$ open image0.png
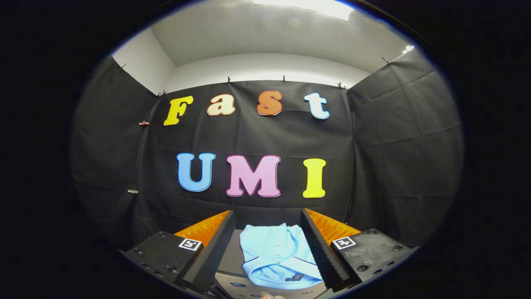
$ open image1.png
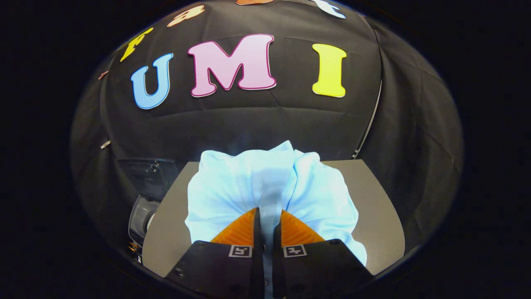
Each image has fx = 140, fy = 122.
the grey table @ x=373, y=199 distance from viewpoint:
16.9 cm.
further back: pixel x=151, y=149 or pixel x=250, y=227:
Pixel x=151, y=149.
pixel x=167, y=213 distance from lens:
15.9 cm.
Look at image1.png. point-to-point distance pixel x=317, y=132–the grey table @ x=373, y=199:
47.4 cm.
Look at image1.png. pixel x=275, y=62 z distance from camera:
40.1 cm.
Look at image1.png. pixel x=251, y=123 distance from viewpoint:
55.9 cm.
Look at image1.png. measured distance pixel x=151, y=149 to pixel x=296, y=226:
90.5 cm.
